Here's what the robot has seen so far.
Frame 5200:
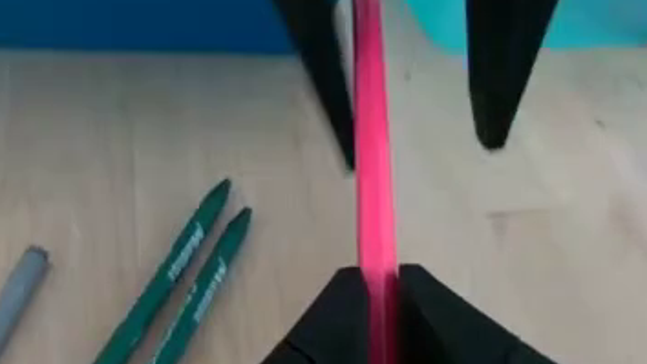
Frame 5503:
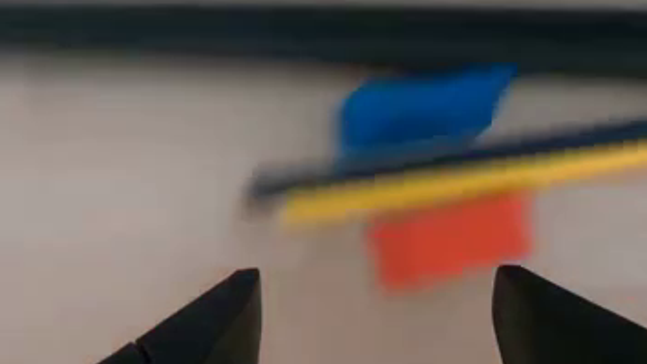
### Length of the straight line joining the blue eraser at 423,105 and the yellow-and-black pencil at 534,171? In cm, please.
4.1

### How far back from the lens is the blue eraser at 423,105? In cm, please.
17.1

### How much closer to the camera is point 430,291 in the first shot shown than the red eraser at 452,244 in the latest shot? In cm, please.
9.2

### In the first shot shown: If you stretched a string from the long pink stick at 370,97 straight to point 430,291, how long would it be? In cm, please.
4.8

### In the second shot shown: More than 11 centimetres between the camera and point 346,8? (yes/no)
yes

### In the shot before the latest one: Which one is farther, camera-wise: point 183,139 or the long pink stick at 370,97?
point 183,139

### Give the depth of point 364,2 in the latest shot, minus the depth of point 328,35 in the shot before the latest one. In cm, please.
3.9

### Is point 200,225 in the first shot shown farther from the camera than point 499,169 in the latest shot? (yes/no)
yes

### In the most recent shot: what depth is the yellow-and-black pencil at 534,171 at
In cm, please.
17.9

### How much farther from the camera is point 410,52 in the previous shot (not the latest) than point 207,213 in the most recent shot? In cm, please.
12.0

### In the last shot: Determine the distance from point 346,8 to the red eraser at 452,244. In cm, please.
7.8

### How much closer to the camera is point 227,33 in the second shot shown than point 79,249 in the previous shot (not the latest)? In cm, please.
3.0

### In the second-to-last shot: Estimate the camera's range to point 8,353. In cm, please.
17.7

